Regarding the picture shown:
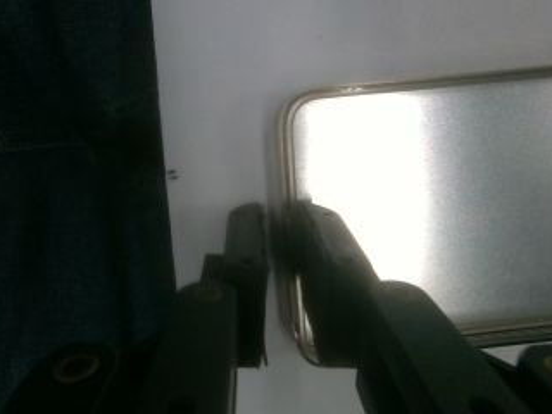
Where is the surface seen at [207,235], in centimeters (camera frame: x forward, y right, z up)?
(11.1, -2.0, -0.9)

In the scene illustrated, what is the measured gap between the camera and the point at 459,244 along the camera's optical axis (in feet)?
0.402

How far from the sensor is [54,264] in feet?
0.503

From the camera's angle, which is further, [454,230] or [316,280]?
[454,230]

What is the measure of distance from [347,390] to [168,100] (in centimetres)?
10.9

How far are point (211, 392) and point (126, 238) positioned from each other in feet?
0.454

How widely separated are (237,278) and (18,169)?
120mm

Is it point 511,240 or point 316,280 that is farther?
point 511,240

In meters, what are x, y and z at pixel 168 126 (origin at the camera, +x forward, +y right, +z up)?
(0.102, -0.030, 0.022)

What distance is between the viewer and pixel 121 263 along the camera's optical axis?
0.558ft

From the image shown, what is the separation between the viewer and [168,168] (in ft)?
0.343

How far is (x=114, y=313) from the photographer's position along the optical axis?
167 millimetres

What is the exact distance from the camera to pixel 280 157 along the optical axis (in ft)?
0.356

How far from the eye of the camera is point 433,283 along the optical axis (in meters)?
0.125

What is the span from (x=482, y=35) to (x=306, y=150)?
0.058 m

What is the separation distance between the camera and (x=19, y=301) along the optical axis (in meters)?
0.145

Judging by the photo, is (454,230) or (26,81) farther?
(26,81)

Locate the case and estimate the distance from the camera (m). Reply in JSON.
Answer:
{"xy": [440, 197], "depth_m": 0.118}
